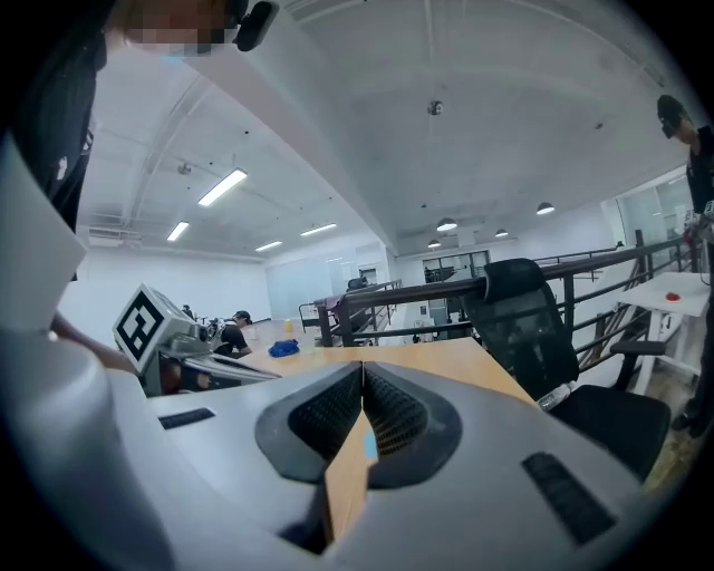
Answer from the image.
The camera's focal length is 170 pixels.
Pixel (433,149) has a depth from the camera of 271 centimetres.
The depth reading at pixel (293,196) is 404 centimetres.
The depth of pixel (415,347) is 72 centimetres.
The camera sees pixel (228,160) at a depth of 220 centimetres.
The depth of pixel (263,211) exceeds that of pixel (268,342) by 90 centimetres.
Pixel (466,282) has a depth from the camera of 79 centimetres.
